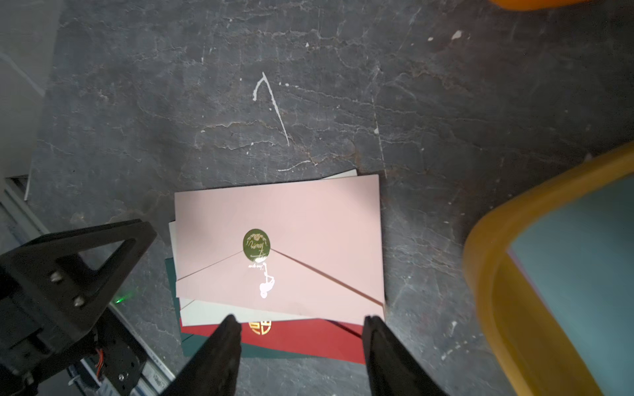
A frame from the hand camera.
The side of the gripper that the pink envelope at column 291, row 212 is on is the left.
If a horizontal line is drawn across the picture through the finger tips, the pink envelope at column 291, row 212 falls above it.
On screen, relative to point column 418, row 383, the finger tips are higher.
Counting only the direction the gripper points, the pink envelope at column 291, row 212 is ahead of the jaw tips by 11.1 cm.
